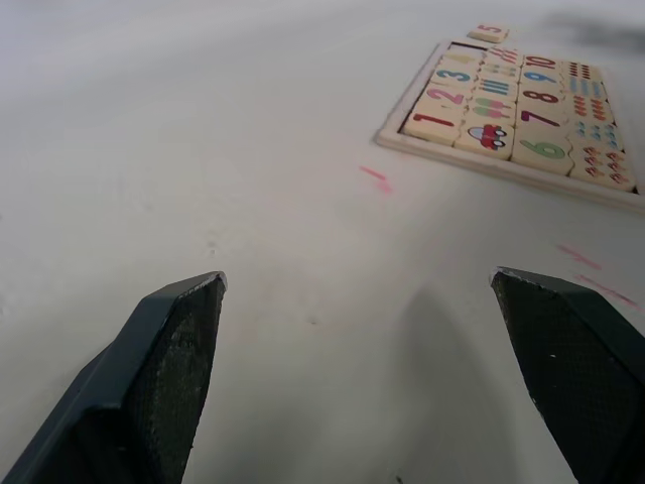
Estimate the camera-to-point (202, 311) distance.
8.5 cm
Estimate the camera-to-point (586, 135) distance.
21.7 cm
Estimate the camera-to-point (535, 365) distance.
8.4 cm
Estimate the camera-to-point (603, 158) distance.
19.9 cm
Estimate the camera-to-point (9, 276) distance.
12.1 cm
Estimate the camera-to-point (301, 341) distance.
11.3 cm
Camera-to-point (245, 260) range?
13.4 cm
